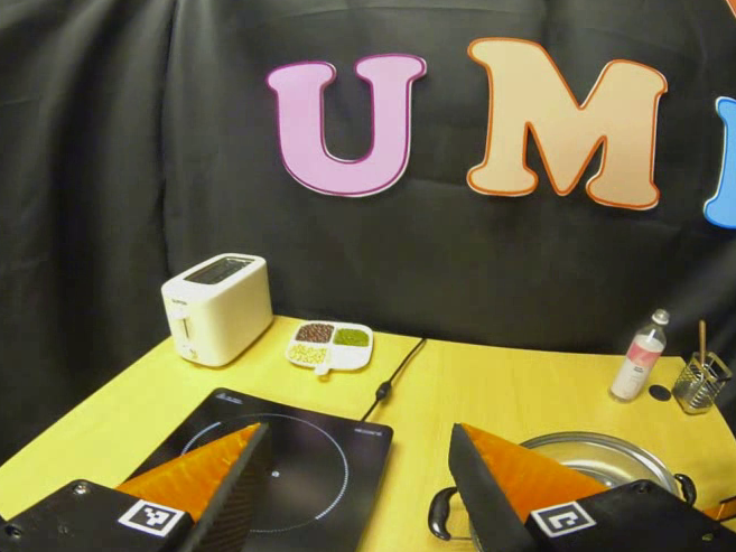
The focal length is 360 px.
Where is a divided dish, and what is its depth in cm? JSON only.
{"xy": [328, 346], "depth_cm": 64.0}
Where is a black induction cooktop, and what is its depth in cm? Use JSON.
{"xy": [317, 494], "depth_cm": 30.6}
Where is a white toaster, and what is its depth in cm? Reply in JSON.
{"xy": [215, 307], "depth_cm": 53.7}
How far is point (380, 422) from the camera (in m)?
0.479
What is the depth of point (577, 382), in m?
0.538
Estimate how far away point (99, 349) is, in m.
0.649
